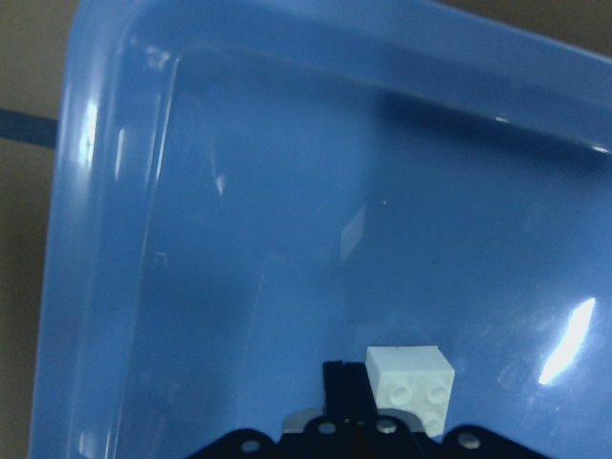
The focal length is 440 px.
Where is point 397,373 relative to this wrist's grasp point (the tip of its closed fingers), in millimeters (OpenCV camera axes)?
(23, -1, 17)

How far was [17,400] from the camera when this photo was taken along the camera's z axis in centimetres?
18.1

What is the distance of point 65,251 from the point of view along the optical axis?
137 millimetres

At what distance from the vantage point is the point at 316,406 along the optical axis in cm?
20.0

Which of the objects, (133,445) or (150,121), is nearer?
(150,121)

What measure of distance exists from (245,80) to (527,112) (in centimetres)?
10.5

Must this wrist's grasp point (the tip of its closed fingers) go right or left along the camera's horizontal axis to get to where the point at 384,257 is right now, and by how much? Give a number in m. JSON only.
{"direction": "right", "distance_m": 0.019}

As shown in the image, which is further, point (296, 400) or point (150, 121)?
point (296, 400)

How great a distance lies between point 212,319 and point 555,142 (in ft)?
0.515

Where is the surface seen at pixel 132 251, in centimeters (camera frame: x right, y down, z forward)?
(-6.5, 0.7, 16.5)

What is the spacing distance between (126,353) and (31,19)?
124mm

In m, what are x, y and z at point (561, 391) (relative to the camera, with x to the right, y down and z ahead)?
(0.125, 0.079, 0.218)

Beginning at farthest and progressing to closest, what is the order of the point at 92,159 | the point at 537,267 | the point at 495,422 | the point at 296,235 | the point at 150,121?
the point at 495,422 > the point at 537,267 > the point at 296,235 > the point at 150,121 > the point at 92,159

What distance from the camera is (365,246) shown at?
7.14 inches

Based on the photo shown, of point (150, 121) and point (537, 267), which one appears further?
point (537, 267)

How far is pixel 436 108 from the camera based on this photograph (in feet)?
0.555

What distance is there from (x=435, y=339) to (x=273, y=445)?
111 millimetres

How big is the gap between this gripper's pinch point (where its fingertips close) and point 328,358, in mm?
34

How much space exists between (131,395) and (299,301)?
8.0 centimetres

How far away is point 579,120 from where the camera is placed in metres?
0.163

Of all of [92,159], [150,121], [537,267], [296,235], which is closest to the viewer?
[92,159]

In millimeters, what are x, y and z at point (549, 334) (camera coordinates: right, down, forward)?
(113, 48, 207)

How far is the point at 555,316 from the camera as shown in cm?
20.5

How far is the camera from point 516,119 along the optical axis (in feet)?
0.566

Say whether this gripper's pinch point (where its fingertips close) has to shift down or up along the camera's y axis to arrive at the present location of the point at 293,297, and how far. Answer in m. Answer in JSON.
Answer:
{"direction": "up", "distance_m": 0.030}

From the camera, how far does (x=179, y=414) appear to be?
0.191 meters
